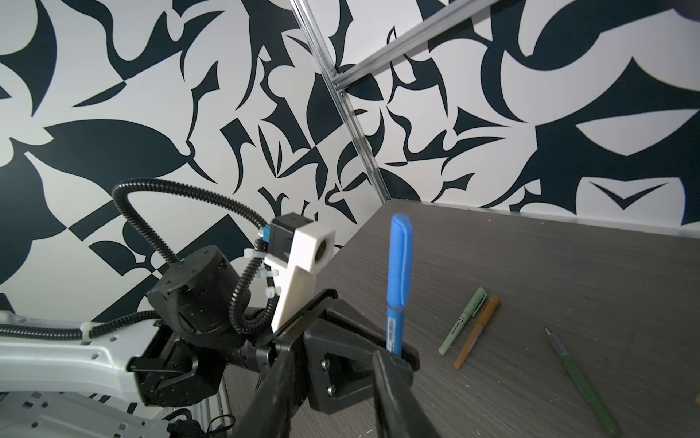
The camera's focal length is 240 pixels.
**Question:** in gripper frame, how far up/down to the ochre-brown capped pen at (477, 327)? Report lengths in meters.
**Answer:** You'd move 0.241 m down.

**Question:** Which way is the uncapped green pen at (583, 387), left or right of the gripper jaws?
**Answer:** Confirmed: right.

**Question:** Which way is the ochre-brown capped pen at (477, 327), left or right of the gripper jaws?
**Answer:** Confirmed: right.

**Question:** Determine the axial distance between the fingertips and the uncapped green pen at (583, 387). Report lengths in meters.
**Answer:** 0.116 m ahead.

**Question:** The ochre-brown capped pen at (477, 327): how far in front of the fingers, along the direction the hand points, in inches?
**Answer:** Still 8.8 in.

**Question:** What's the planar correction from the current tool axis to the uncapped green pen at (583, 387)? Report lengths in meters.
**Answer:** Go 0.306 m right and 0.214 m down.

